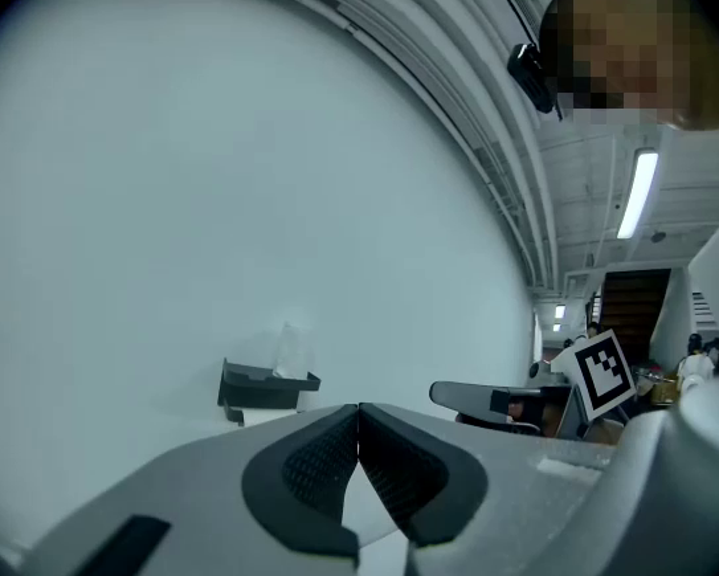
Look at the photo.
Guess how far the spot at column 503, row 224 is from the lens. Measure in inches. About 81.6 in from the camera.
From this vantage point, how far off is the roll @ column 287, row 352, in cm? I'd estimate 37.4 cm.
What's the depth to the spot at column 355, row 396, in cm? About 52.7 cm from the camera.
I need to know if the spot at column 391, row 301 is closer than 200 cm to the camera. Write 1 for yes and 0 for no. 1
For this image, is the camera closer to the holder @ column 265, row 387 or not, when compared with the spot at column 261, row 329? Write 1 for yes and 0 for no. 1
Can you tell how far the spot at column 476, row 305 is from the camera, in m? Approximately 1.172 m.
